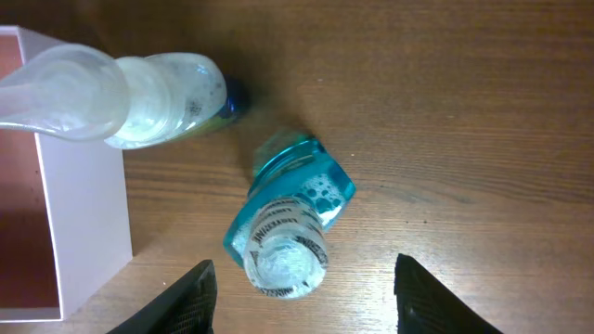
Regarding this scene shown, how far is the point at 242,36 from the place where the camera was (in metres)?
0.258

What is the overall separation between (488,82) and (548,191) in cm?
12.2

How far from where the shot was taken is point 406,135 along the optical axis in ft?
0.896

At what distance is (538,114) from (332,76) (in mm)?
191

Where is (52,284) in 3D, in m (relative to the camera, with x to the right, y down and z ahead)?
(-0.206, 0.101, 0.253)

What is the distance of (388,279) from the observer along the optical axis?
0.298 meters

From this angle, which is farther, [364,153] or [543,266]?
[543,266]

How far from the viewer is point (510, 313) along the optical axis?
306 mm

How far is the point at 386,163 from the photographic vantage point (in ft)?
0.911

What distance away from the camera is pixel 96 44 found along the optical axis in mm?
258

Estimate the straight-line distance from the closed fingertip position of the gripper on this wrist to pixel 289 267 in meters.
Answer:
0.013

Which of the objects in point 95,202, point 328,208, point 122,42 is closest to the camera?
point 328,208

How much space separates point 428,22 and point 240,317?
32.8 centimetres

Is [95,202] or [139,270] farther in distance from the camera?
[139,270]

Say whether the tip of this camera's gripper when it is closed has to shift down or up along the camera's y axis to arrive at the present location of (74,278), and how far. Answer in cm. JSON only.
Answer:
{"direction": "down", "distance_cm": 4.4}

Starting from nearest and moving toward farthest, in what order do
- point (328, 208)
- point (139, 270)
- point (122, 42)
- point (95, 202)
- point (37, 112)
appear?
point (37, 112), point (328, 208), point (95, 202), point (122, 42), point (139, 270)

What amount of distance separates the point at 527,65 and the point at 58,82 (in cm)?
33.4

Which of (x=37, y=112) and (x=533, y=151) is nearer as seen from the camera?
(x=37, y=112)

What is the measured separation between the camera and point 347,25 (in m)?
0.257

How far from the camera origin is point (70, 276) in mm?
204

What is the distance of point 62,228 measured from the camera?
0.195 metres

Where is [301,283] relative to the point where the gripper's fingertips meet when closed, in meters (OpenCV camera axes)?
(0.003, 0.008, 0.015)

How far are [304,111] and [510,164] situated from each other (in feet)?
0.651

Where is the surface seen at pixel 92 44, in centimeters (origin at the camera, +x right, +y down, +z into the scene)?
(-17.5, -10.6, 25.8)

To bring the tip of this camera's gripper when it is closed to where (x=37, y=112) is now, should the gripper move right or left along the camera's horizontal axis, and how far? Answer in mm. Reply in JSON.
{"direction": "left", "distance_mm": 89}

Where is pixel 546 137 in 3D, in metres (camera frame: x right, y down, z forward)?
(0.232, -0.026, 0.274)

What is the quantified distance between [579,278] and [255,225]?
0.364m
